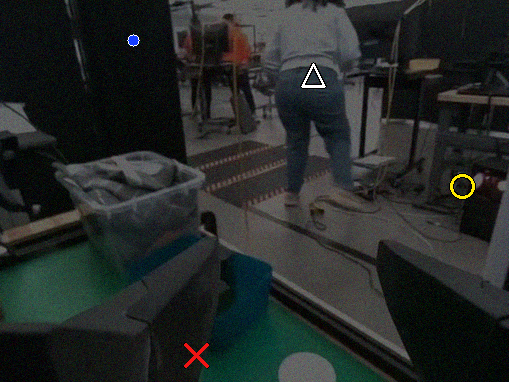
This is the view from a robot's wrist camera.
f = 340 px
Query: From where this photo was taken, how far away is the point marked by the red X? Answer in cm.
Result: 8 centimetres
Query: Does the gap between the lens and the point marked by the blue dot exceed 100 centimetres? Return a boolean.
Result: true
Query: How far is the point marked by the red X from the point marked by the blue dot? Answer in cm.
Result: 222 centimetres
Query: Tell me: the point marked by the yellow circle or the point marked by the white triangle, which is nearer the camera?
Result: the point marked by the white triangle
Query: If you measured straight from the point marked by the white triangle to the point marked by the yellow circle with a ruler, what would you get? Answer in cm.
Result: 153 centimetres
